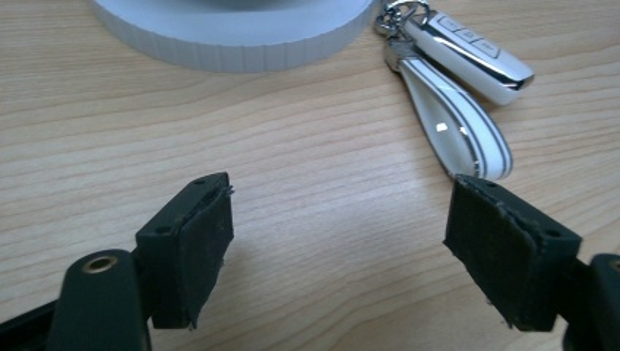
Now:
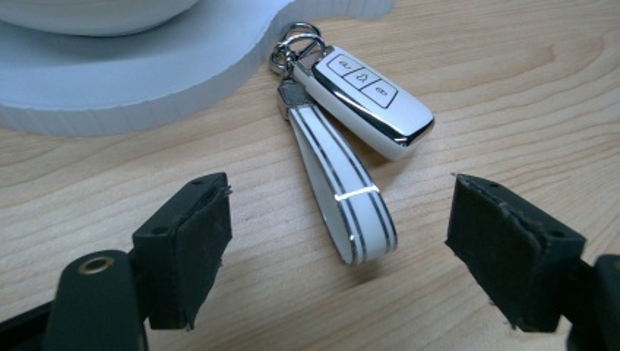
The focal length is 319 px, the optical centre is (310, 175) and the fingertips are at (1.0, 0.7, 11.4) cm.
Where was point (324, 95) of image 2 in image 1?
[436, 46]
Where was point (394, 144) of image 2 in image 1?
[503, 88]
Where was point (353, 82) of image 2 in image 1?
[463, 37]
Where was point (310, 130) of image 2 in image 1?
[424, 75]
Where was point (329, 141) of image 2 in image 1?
[444, 84]
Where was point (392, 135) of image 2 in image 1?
[503, 80]
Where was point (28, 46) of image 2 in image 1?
out of view
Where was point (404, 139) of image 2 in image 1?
[513, 85]
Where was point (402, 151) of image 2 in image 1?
[511, 95]
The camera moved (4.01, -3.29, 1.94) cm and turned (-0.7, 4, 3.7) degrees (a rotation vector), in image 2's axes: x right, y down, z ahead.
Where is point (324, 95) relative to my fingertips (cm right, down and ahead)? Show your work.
In image 1: (436, 46)
Lens distortion: small
With the camera's turn undone = (436, 46) rotated by (0.7, -4, -3.7) degrees = (403, 38)
Shift in x = 403 - 324 = 79 px
Pixels from centre = 403 - 310 = 93 px
Depth = (focal length * move right - pixels from centre * move ahead) / shift = (319 * 4.01 - 93 * 1.94) / 79 = (1279.19 - 180.42) / 79 = 1098.77 / 79 = 13.9 cm
Right of the camera = (x - centre x) * depth / focal length = (324 - 310) * 13.9 / 319 = 0.6 cm
Down from the camera = (y - centre y) * depth / focal length = (95 - 175) * 13.9 / 319 = -3.5 cm
From the fingertips = (right, down, depth) - fingertips = (0.6, -3.5, 13.9) - (1.0, 0.7, 11.4) = (-0.4, -4.2, 2.5) cm
If I closed now, would that point be between the fingertips? no
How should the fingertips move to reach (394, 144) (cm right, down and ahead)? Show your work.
In image 1: (503, 88)
Lens distortion: small
With the camera's turn undone = (503, 88) rotated by (0.7, -4, -3.7) degrees = (469, 76)
Shift in x = 469 - 394 = 75 px
Pixels from centre = 469 - 310 = 159 px
Depth = (focal length * move right - pixels from centre * move ahead) / shift = (319 * 4.01 - 159 * 1.94) / 75 = (1279.19 - 308.46) / 75 = 970.73 / 75 = 12.9 cm
Right of the camera = (x - centre x) * depth / focal length = (394 - 310) * 12.9 / 319 = 3.4 cm
Down from the camera = (y - centre y) * depth / focal length = (144 - 175) * 12.9 / 319 = -1.3 cm
From the fingertips = (right, down, depth) - fingertips = (3.4, -1.3, 12.9) - (1.0, 0.7, 11.4) = (2.4, -2.0, 1.5) cm
If I closed now, would that point be between the fingertips? no
